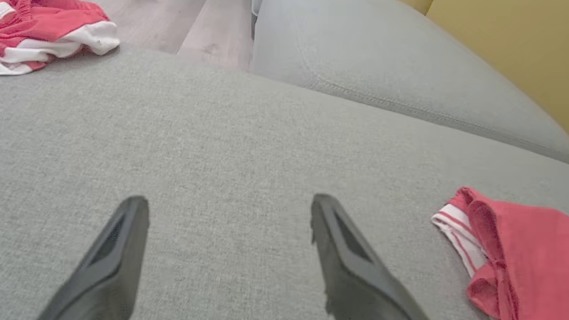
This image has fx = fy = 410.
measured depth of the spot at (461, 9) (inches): 56.8
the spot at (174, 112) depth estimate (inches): 13.0
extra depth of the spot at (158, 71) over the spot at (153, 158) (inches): 5.0
